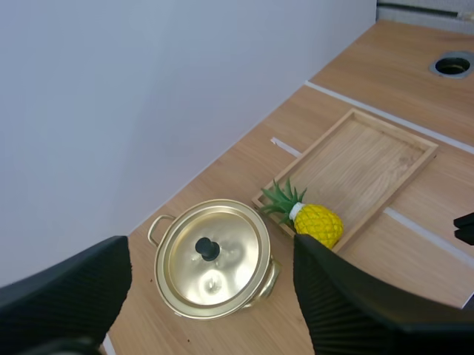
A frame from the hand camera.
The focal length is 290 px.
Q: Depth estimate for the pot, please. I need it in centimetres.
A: Roughly 37.1 cm.
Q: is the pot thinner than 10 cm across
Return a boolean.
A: False
